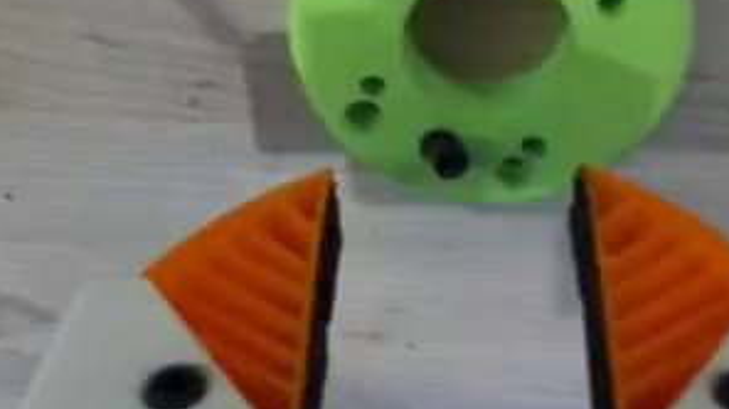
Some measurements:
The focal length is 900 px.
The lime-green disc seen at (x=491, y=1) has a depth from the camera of 21 centimeters.
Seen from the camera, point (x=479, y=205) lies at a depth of 25 centimeters.
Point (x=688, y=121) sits 22 centimeters from the camera.
